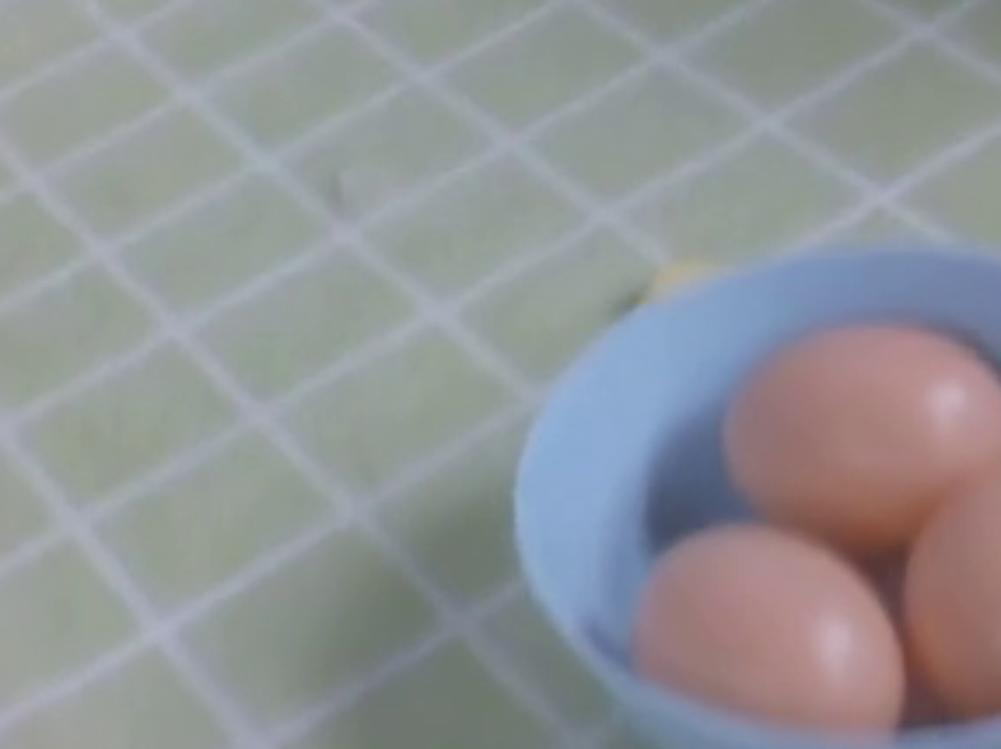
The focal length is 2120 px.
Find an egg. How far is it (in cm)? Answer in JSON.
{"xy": [862, 421], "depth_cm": 39.0}
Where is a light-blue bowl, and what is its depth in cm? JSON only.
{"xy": [621, 474], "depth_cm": 41.2}
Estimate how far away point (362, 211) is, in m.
0.511
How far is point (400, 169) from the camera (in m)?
0.520
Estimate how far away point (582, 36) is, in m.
0.547
